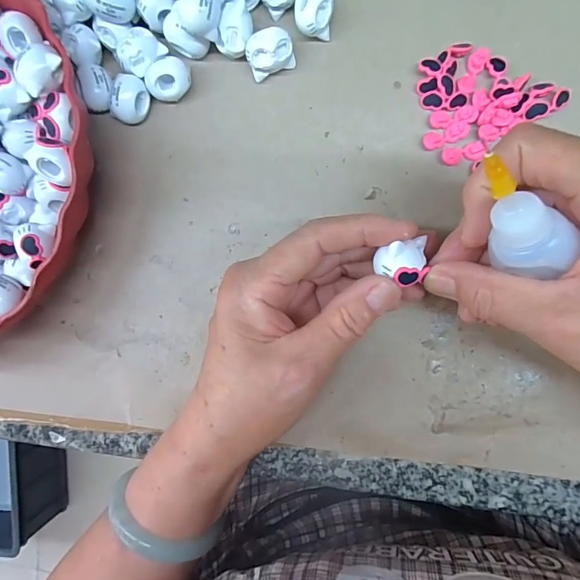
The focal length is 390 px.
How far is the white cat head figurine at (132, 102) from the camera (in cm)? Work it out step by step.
Edge pixels: (130, 74), (130, 125)
Real span ≈ 3.0 cm
Span in pixels = 125 - 74 = 51 px
Distance = focal length × real span / span in pixels = 390 × 3.0 / 51 = 22.9 cm
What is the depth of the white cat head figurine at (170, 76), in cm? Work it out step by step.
Edge pixels: (144, 79), (191, 79)
Real span ≈ 2.8 cm
Span in pixels = 191 - 144 = 47 px
Distance = focal length × real span / span in pixels = 390 × 2.8 / 47 = 23.2 cm
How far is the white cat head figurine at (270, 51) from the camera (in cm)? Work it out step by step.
Edge pixels: (247, 60), (292, 43)
Real span ≈ 2.7 cm
Span in pixels = √((292 - 247)² + (60 - 43)²) = 48 px
Distance = focal length × real span / span in pixels = 390 × 2.7 / 48 = 21.9 cm
